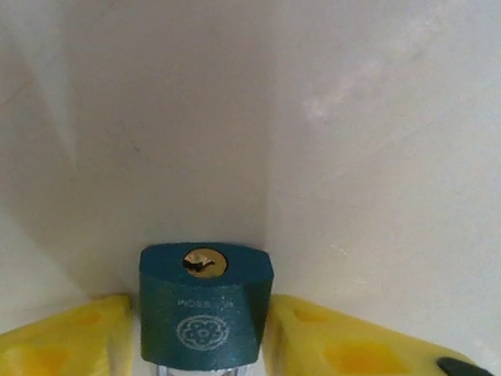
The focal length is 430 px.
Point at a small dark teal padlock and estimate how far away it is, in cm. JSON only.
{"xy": [204, 291], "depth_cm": 7.6}
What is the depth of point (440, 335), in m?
0.105
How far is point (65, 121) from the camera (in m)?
0.069
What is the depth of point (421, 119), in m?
0.075
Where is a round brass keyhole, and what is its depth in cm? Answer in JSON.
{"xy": [202, 262], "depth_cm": 8.0}
